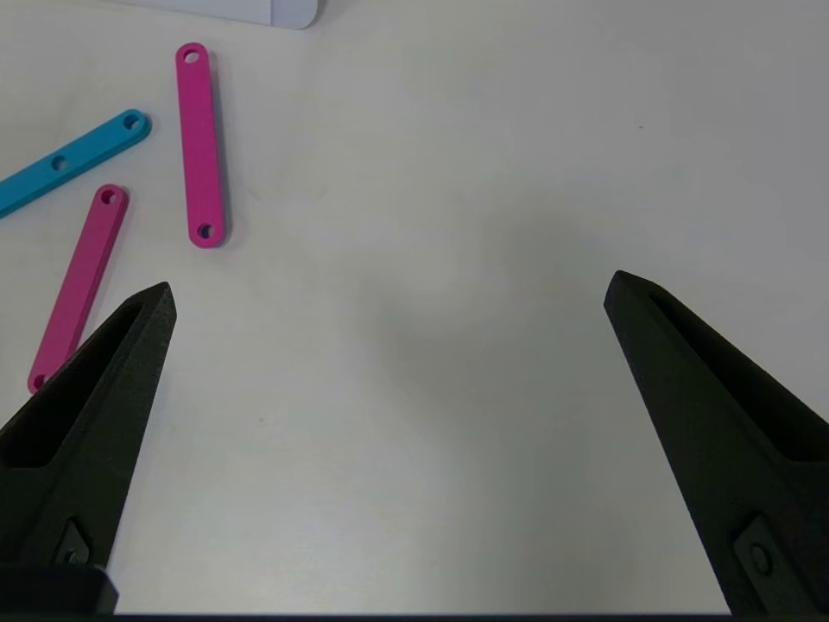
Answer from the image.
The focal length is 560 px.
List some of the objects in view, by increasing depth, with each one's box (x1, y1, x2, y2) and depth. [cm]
- pink plastic strip: [176, 42, 227, 248], 31.5 cm
- pink plastic strip: [28, 185, 129, 393], 31.6 cm

